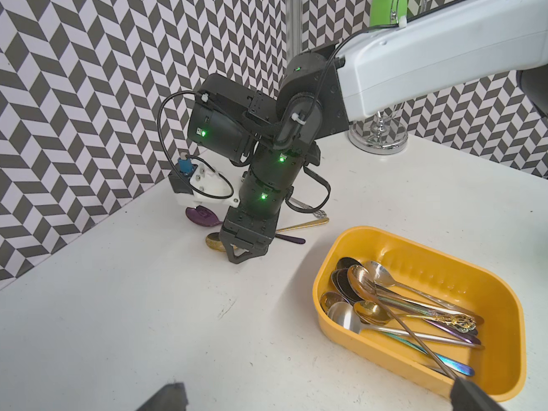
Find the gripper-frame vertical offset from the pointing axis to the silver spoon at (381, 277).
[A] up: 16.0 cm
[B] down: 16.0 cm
[B] down: 16.0 cm
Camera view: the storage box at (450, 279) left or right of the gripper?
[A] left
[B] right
[B] right
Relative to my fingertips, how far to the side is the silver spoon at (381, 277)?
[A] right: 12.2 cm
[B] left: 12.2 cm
[A] right: 12.2 cm
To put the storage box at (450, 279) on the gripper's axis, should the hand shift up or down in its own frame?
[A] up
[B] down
[B] down
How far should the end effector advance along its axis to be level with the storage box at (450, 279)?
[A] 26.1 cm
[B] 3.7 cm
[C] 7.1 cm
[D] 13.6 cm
[A] 26.1 cm
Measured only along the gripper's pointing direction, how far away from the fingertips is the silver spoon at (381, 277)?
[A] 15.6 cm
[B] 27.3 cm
[B] 27.3 cm
